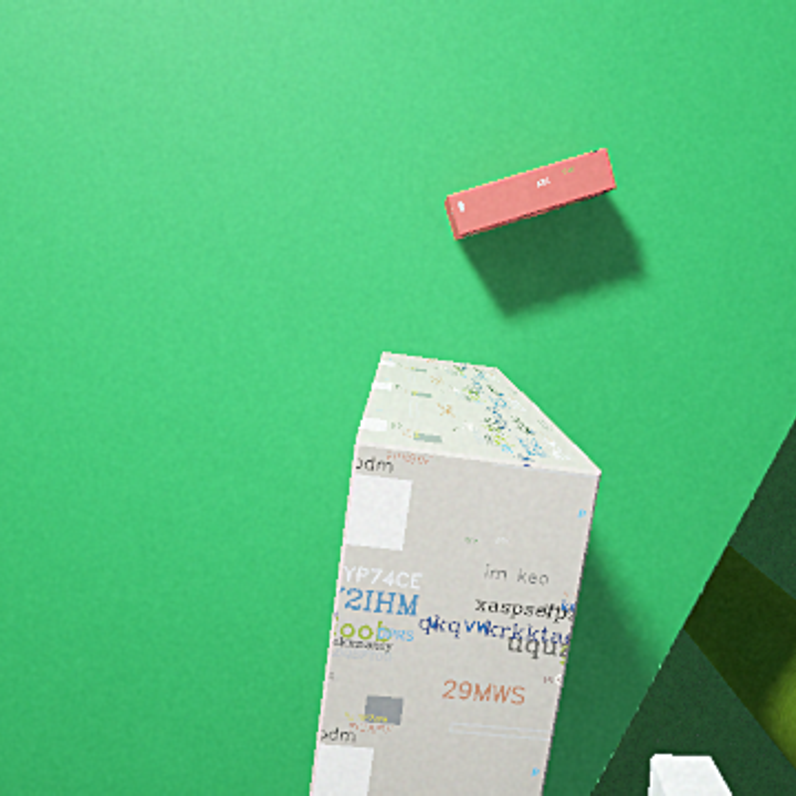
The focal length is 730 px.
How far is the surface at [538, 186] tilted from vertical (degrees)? ~90 degrees
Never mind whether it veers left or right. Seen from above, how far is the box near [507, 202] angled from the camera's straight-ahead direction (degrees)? ~68 degrees
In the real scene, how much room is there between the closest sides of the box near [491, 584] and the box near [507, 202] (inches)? ~2.1 inches
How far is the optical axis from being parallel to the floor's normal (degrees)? ~9 degrees
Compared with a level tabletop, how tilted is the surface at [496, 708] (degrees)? ~0 degrees
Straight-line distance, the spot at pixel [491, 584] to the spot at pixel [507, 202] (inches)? ~7.2 inches
